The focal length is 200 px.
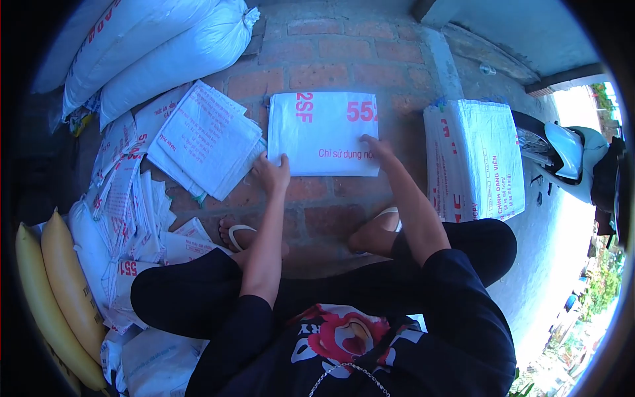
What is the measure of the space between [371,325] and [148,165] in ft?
3.070

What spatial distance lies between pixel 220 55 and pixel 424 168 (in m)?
0.755

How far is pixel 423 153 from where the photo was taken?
25.24 inches

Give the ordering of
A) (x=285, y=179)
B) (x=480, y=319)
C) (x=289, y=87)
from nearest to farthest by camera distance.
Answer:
(x=480, y=319)
(x=285, y=179)
(x=289, y=87)

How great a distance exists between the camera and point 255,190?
2.076 ft

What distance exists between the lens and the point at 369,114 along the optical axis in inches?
22.77

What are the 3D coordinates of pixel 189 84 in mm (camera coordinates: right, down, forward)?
(-492, -442, 541)

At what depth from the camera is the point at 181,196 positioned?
2.081 feet

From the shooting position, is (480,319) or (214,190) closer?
(480,319)

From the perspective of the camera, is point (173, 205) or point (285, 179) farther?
point (173, 205)

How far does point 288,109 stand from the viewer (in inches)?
22.65

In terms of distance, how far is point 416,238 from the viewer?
35.3cm

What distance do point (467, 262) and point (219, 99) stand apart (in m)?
0.785

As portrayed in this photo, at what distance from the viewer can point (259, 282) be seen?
1.183ft

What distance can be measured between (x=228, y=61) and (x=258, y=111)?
0.207 metres

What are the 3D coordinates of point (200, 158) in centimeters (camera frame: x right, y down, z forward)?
(-40.9, -15.0, 58.9)

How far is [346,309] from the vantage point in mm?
381

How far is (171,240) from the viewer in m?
0.605

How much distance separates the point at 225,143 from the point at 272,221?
13.48 inches

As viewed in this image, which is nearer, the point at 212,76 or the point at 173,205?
the point at 212,76

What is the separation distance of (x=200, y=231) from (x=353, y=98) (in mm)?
688

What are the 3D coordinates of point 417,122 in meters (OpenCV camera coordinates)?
(0.343, -0.285, 0.626)

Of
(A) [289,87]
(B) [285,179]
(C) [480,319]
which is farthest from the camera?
(A) [289,87]
